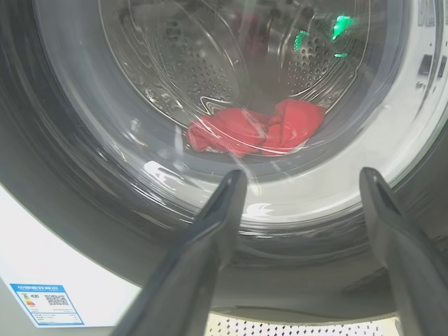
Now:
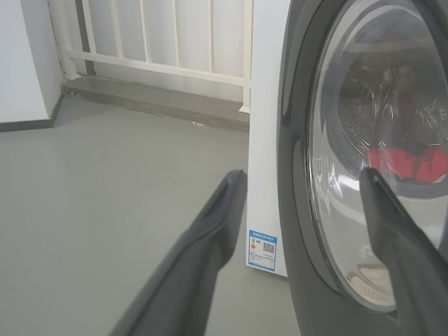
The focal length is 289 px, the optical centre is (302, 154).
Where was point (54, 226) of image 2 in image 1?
out of view
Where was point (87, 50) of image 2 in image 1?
out of view
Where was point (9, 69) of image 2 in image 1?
out of view
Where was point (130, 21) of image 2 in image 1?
out of view
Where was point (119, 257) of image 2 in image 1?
out of view
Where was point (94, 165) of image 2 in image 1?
out of view
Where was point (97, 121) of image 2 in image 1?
out of view
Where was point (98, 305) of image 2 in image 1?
out of view
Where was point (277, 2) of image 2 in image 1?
out of view
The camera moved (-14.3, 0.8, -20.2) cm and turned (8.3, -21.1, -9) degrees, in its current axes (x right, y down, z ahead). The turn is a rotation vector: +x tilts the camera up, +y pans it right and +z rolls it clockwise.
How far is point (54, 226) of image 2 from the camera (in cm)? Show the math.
Same point in image 1: out of view, so can't triangulate
Estimated depth ≈ 79.4 cm
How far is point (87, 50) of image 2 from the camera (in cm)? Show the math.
Same point in image 1: out of view, so can't triangulate
Estimated depth ≈ 146.6 cm
